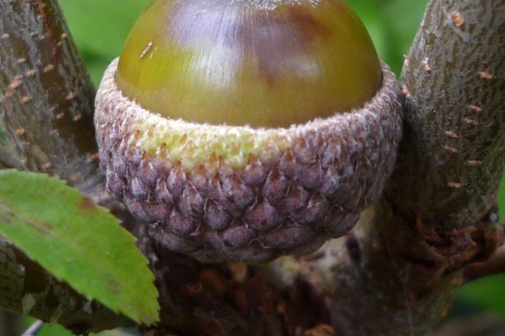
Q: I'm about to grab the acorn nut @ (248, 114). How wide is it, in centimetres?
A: 2.4
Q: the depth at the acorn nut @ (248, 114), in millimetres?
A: 82
